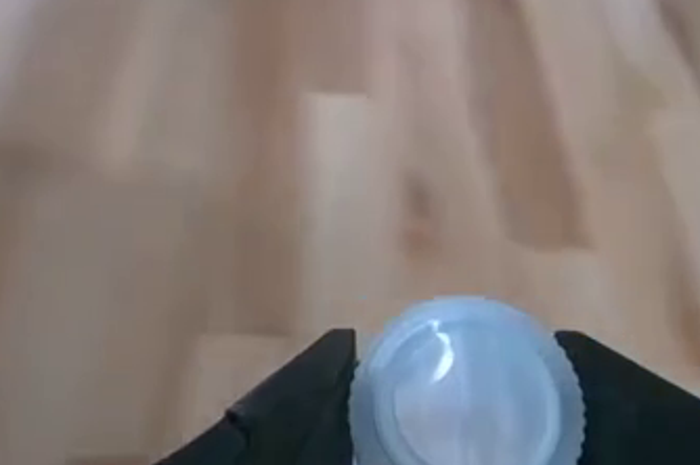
fingertip distance (the white bottle at x=462, y=419) - 0.021m
